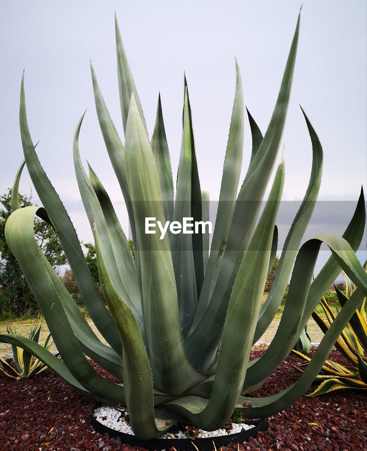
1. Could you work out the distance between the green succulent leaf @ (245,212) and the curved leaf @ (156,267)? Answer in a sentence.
My estimate is 43 cm.
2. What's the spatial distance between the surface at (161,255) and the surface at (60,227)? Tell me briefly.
Best guess: 65 cm.
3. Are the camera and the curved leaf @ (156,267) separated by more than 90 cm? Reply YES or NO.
YES
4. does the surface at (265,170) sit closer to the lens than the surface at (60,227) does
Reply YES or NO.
YES
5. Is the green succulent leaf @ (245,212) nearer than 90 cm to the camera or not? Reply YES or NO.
NO
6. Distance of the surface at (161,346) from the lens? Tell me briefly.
209 cm.
